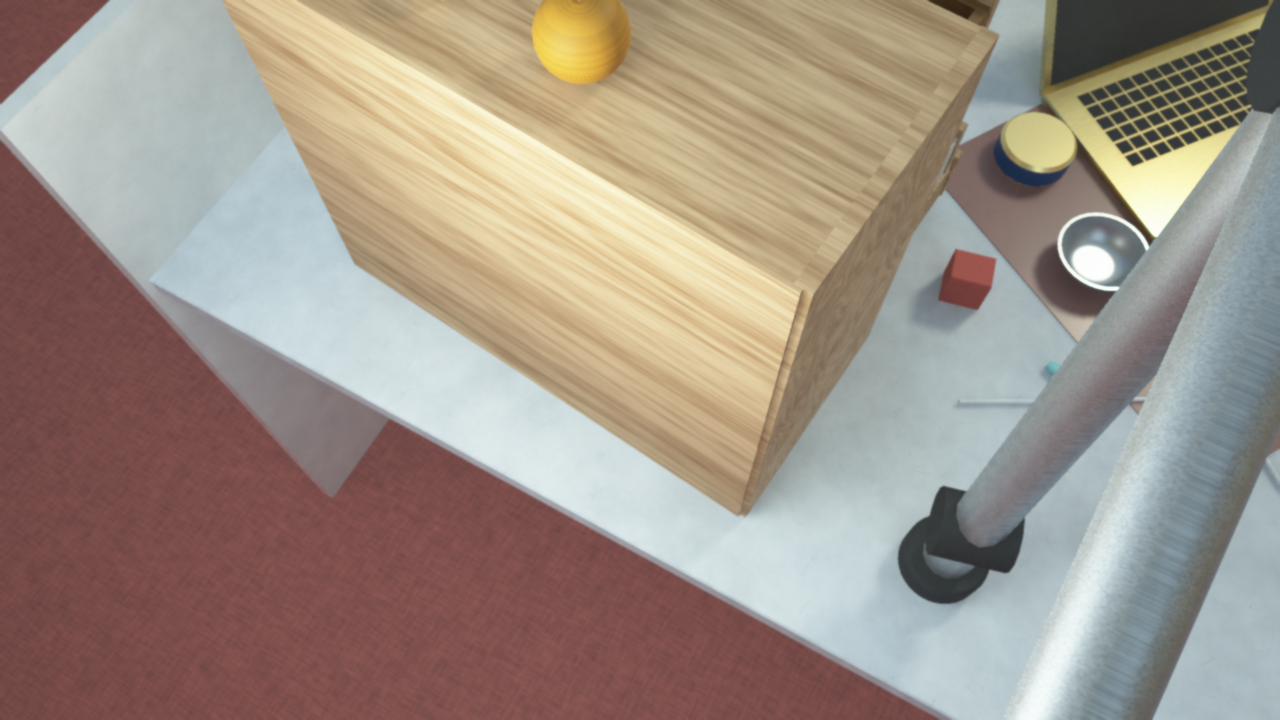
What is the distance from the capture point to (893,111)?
0.645 metres

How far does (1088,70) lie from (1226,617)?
0.637m

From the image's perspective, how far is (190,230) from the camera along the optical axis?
113.1 centimetres

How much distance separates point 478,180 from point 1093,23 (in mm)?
808

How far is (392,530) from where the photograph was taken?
1.743 m

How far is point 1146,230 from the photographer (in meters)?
1.112

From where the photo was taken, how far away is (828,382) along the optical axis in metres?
0.962

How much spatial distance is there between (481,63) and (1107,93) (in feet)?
2.801

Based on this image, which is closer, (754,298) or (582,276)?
(754,298)

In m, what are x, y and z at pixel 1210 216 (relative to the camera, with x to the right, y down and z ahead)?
(0.271, -0.068, 0.479)

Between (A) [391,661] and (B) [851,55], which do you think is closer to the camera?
(B) [851,55]

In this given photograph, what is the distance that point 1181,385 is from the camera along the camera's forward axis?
0.384m

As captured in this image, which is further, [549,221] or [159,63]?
[159,63]

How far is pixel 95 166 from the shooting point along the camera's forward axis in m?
0.969

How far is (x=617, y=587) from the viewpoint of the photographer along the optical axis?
66.84 inches

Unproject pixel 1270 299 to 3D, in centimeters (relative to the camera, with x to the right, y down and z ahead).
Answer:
(23.5, -2.3, 37.5)

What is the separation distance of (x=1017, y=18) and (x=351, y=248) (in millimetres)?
862
